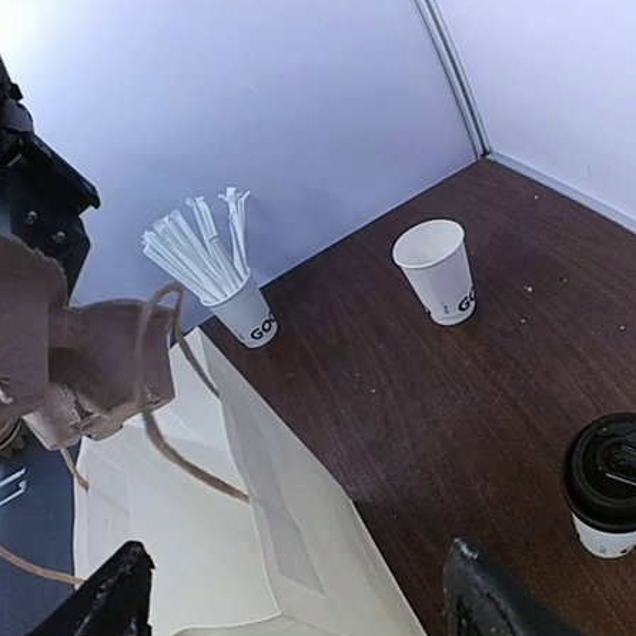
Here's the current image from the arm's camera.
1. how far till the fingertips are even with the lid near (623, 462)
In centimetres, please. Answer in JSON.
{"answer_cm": 13.1}
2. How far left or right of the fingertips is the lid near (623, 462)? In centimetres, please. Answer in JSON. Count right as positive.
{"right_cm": 21.5}
